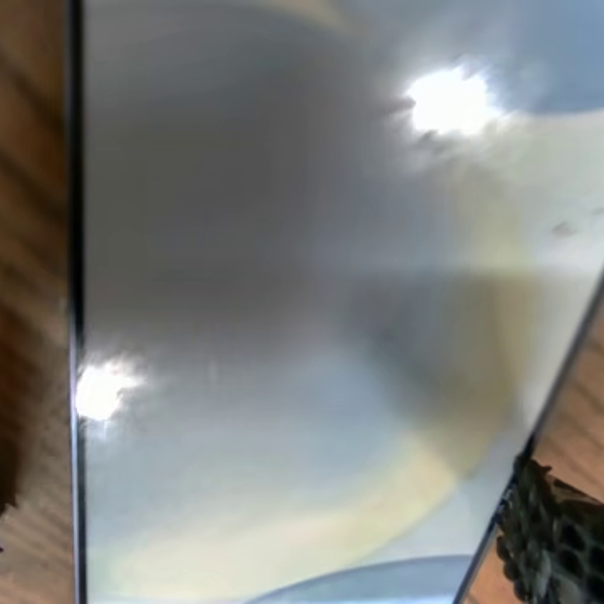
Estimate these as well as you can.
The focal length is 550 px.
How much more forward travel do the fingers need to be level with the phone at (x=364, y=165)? 0.007 m
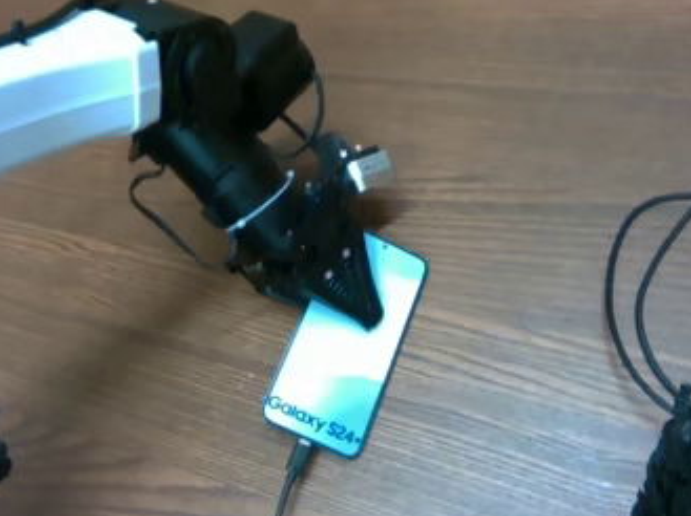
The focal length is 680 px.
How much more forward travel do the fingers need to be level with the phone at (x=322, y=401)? 0.315 m
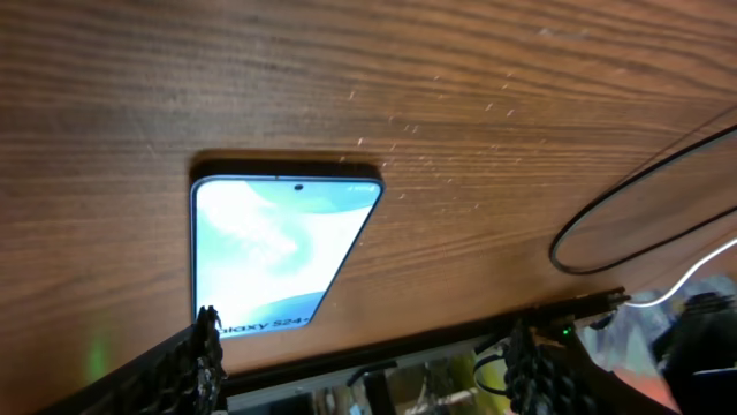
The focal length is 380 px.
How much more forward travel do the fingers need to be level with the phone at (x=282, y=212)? 0.068 m
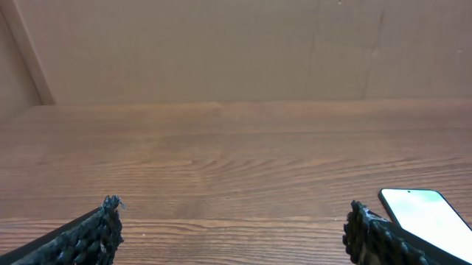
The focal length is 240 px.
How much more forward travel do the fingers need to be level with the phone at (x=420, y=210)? 0.150 m
